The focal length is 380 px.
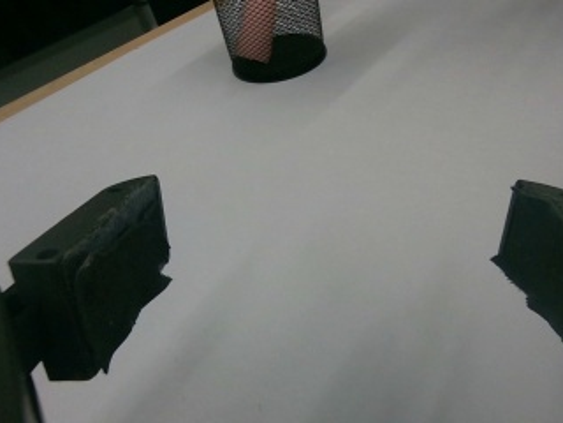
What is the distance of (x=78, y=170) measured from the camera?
0.277 metres

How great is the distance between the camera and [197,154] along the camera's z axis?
0.259 m

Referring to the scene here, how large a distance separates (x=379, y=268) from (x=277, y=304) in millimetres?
47

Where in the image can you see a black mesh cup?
(270, 36)

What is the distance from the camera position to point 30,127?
13.50 inches

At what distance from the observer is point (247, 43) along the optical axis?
0.300 m

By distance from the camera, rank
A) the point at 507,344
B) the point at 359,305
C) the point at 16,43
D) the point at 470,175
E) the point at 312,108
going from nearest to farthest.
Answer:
the point at 507,344
the point at 359,305
the point at 470,175
the point at 312,108
the point at 16,43

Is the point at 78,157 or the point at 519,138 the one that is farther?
the point at 78,157

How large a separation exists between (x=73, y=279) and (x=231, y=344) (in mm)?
98

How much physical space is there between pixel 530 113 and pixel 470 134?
4.2 cm

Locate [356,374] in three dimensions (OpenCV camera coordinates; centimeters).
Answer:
(2.7, 5.8, 13.5)

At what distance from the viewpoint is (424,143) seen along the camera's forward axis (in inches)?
8.64

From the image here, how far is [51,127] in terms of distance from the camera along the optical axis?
33.5 centimetres

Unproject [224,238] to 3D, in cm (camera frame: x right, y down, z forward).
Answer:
(-2.9, 1.4, 19.8)

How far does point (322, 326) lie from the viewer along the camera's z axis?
0.151 m

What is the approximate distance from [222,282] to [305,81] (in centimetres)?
18.9

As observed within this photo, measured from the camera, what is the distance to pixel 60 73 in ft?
5.071

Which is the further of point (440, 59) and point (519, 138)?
point (440, 59)
